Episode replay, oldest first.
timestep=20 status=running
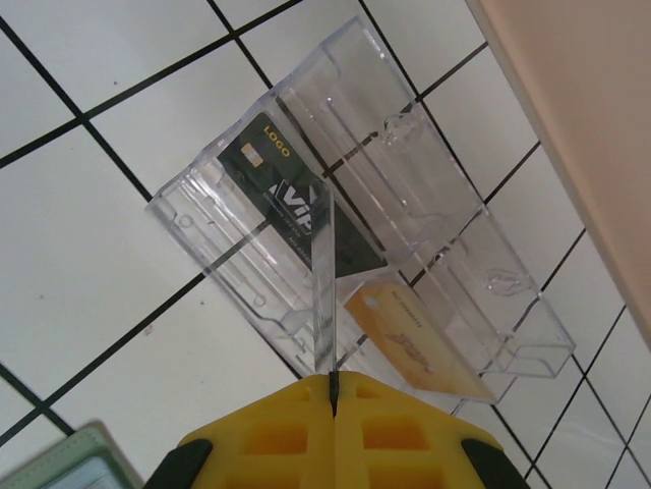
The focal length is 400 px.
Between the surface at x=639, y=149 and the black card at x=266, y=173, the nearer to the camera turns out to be the black card at x=266, y=173.
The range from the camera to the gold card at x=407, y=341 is 22 cm.
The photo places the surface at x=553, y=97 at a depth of 36 cm.
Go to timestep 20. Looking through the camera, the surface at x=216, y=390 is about 22 cm away.
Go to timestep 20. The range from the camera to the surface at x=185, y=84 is 22 cm.
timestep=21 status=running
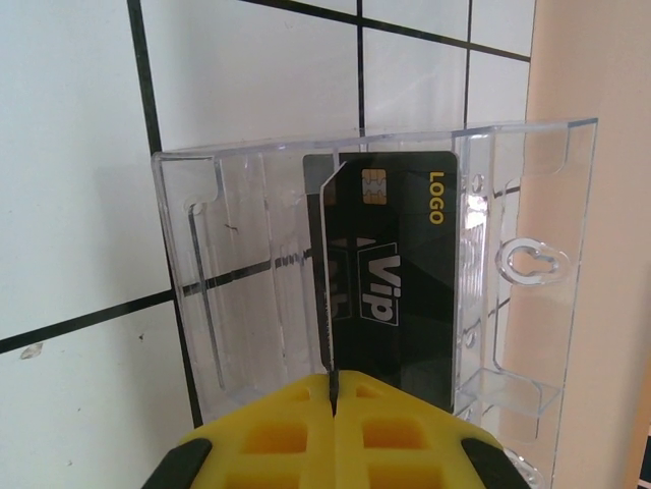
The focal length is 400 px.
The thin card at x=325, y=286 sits 14 cm from the camera.
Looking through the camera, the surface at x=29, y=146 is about 10 cm away.
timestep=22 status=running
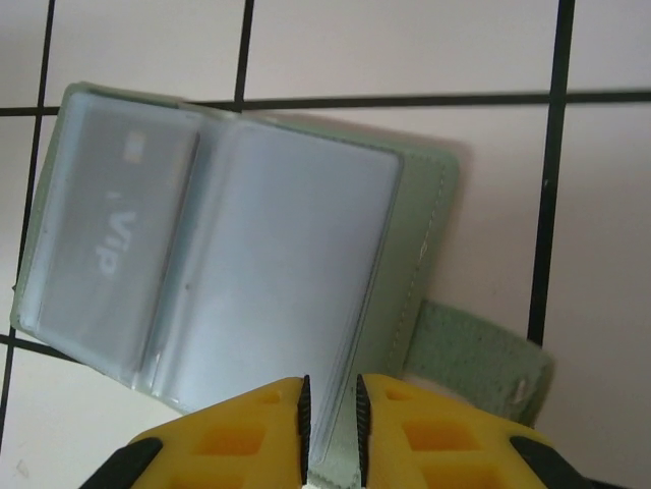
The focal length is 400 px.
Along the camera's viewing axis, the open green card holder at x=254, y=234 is 13 cm out.
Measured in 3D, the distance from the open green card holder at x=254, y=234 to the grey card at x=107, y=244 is 6 cm.
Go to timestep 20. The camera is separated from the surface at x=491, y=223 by 33 cm.
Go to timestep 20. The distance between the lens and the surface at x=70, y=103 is 20 cm.
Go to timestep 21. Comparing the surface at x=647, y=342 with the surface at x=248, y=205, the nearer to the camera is the surface at x=248, y=205.
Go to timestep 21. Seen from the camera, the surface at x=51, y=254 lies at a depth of 11 cm.
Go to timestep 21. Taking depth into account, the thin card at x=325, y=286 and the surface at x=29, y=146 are 10 cm apart.
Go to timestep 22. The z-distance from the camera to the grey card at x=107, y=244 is 15 cm.
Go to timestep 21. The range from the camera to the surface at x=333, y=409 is 7 cm.
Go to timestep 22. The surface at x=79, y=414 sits 16 cm from the camera.
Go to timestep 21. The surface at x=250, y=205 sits 15 cm from the camera.
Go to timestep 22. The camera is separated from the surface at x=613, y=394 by 10 cm.
